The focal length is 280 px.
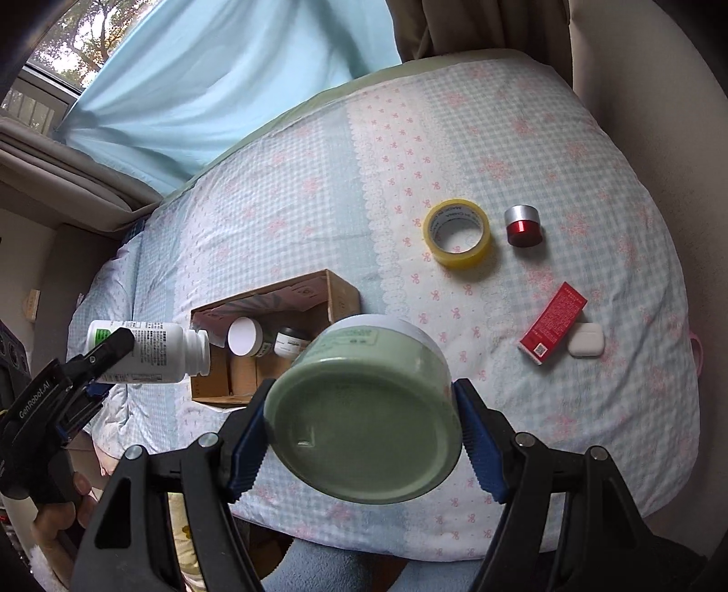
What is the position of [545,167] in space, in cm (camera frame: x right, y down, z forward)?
(30.1, -24.0, 34.7)

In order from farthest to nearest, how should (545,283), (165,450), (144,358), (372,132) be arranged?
1. (165,450)
2. (372,132)
3. (545,283)
4. (144,358)

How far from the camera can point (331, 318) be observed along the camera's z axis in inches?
13.61

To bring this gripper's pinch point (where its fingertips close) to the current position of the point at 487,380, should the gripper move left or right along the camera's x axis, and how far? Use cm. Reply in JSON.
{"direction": "right", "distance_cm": 16.6}

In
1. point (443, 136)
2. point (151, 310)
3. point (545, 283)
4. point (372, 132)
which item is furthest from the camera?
point (151, 310)

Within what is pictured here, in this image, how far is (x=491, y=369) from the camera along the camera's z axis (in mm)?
349

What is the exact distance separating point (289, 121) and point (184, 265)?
50.7 centimetres

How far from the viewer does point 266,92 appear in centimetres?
70.9

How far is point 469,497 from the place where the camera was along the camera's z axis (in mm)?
312

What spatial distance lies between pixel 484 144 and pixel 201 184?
2.717 ft

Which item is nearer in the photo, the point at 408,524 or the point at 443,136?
the point at 408,524

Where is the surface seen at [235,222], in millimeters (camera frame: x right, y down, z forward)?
(-318, -223, 614)

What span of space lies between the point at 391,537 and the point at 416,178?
60.2 centimetres

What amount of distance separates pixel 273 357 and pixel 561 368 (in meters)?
0.472

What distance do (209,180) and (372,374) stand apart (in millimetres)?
921

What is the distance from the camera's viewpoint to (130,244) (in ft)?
2.790

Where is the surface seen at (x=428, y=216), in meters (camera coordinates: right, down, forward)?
(0.093, -0.138, 0.382)

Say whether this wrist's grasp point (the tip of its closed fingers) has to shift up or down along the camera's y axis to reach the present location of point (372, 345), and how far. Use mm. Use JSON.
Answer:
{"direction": "up", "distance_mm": 26}

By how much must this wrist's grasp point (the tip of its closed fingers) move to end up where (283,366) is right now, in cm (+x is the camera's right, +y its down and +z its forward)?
(-14.6, 6.1, 34.9)

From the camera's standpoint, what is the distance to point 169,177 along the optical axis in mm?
1008

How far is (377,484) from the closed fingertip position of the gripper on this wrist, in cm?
4.8

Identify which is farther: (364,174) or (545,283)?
(364,174)

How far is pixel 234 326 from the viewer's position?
47.1 cm

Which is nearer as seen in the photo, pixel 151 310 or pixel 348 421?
pixel 348 421

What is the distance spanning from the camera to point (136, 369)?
16.2 cm

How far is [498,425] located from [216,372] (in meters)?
0.542

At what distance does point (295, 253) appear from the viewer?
1.688 ft
